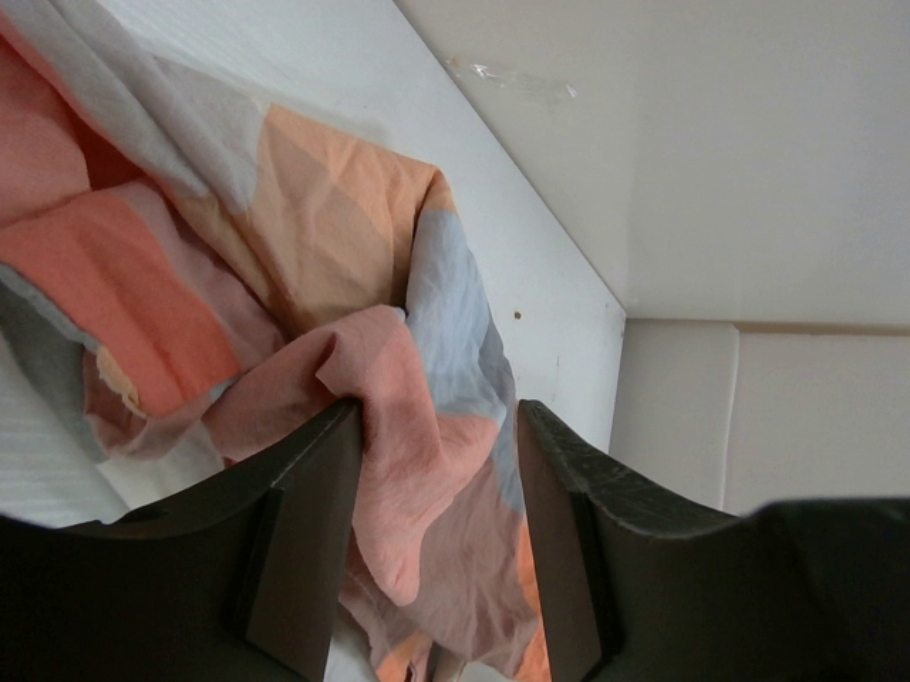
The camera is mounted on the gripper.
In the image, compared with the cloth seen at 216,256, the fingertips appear lower.
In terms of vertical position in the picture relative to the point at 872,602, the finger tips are further up.
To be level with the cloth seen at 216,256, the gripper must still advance 4.7 centimeters.
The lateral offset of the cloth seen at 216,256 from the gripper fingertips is 6.8 centimeters to the left.
